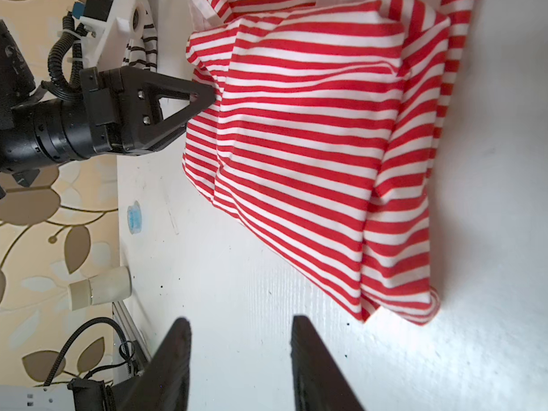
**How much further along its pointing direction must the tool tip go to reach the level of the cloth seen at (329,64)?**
0.103 m

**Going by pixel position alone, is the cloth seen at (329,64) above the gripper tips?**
Yes

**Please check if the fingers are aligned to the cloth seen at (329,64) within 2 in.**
No

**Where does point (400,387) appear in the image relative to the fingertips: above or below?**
Below

